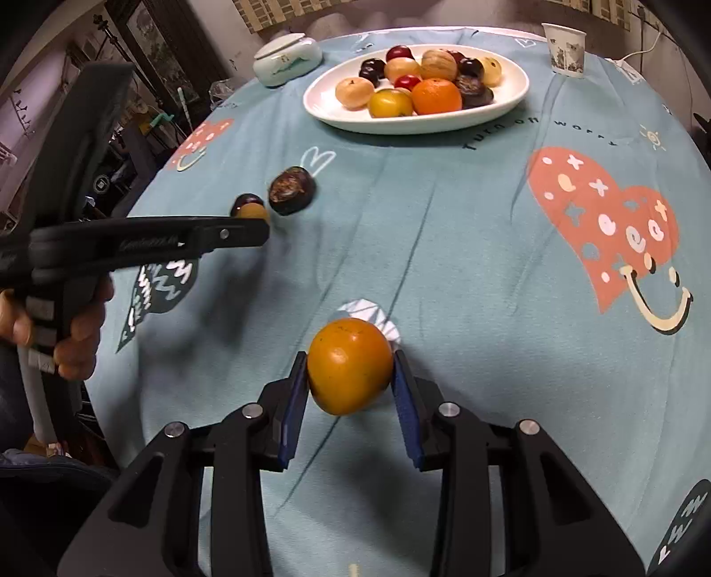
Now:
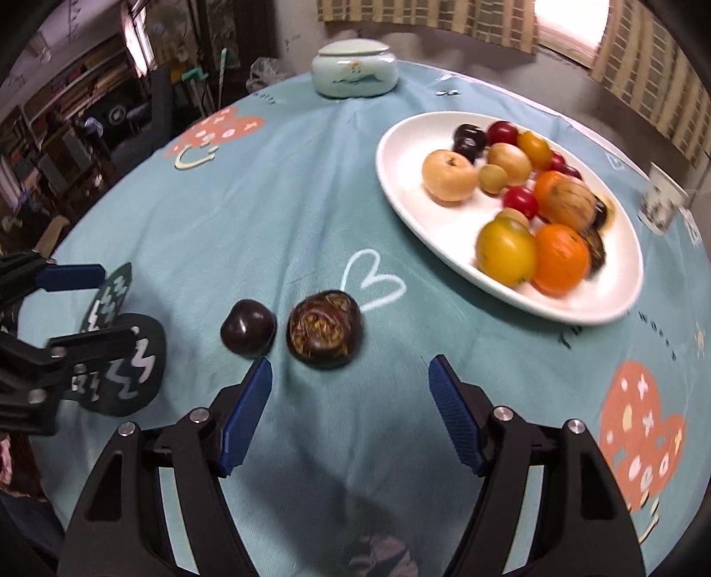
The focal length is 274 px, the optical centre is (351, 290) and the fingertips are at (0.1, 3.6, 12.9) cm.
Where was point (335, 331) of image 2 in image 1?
[293, 182]
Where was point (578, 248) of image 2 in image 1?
[442, 84]
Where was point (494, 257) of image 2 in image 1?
[377, 110]
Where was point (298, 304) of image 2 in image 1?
[272, 183]
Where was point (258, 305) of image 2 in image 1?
[250, 194]
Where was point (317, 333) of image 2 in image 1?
[283, 188]
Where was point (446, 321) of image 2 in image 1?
[365, 159]
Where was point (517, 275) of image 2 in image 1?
[395, 113]
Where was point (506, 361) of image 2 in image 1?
[416, 164]
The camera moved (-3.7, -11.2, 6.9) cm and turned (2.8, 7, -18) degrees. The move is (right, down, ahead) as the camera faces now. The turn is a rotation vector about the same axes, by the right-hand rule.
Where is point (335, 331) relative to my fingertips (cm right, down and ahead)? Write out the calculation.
Same point in image 1: (293, 182)
Lens distortion: too large to triangulate
Depth ≈ 13.5 cm
Right of the camera = (x - centre x) · depth / focal length = (335 - 351) · 13.5 / 274 = -0.8 cm
Down from the camera = (y - centre y) · depth / focal length = (331 - 290) · 13.5 / 274 = 2.0 cm
Offset = (right, down, depth) - fingertips = (-0.8, 2.0, 13.5) - (0.1, 3.6, 12.9) = (-0.9, -1.6, 0.6) cm
Would the fingertips close on that exact spot? maybe
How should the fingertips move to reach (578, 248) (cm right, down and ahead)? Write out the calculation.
Same point in image 1: (442, 84)
Lens distortion: too large to triangulate
Depth ≈ 12.3 cm
Right of the camera ≈ 13.8 cm
Down from the camera ≈ -2.6 cm
Offset = (right, down, depth) - fingertips = (13.8, -2.6, 12.3) - (0.1, 3.6, 12.9) = (13.7, -6.2, -0.6) cm
Would the fingertips close on that exact spot? no
